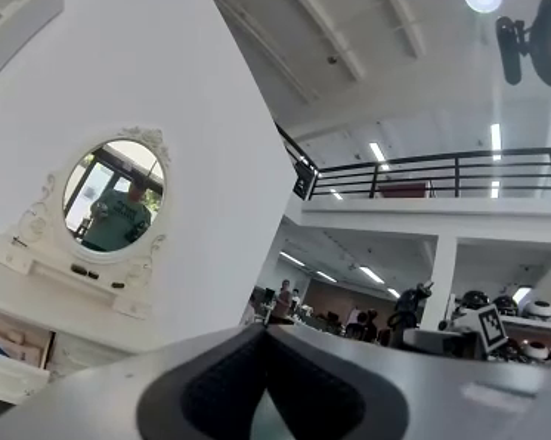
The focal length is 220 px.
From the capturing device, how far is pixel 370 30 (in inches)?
145.29

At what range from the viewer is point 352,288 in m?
6.363

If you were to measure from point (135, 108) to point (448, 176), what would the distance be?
149.23 inches

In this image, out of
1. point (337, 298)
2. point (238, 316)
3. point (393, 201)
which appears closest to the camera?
point (238, 316)

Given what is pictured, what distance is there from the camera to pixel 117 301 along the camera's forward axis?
82.4 centimetres

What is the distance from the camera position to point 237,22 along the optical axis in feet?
12.797

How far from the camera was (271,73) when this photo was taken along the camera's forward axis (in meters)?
4.866

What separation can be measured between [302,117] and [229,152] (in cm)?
491.0

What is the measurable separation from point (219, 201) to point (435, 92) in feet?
16.250

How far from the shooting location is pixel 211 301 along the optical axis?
130.1 centimetres

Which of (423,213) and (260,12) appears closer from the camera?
(423,213)

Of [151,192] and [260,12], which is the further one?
[260,12]

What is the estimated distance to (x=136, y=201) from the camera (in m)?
0.989

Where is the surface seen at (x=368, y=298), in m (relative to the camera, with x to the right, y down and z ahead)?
(2.689, 2.268, 6.044)

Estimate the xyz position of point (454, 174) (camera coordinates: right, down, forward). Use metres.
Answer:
(2.735, -0.671, 2.909)

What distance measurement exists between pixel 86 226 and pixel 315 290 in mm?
6445

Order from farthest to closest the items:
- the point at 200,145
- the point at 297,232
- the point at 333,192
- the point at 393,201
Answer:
the point at 297,232 → the point at 333,192 → the point at 393,201 → the point at 200,145

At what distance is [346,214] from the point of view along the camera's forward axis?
360.6cm

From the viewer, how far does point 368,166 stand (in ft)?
12.931

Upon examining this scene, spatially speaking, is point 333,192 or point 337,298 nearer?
point 333,192

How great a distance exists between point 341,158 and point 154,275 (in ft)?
19.894

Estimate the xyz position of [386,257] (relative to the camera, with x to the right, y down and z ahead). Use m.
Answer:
(2.355, 0.800, 4.495)

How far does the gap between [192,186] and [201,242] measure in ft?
1.062
